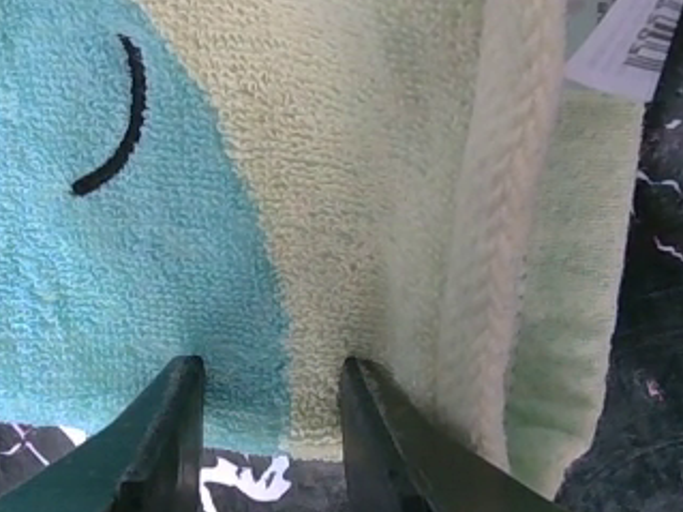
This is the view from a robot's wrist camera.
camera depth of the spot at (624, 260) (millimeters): 135
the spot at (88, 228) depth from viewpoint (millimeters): 142
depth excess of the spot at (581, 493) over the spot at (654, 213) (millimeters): 21
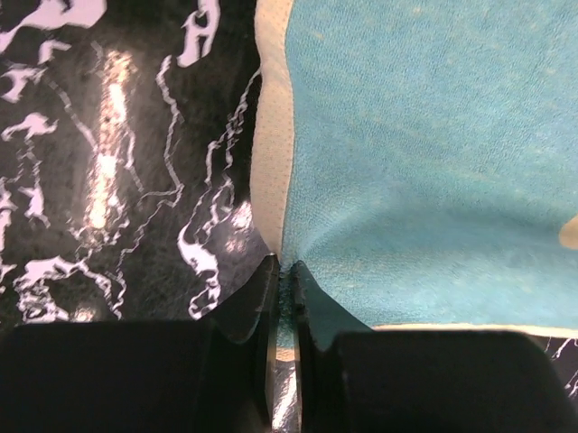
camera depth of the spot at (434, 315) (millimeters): 194
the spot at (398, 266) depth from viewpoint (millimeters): 170
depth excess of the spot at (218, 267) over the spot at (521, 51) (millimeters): 54
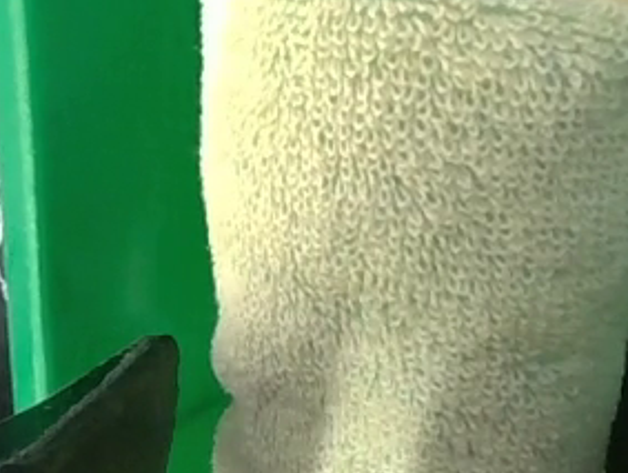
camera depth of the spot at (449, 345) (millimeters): 108
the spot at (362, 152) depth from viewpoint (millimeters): 103
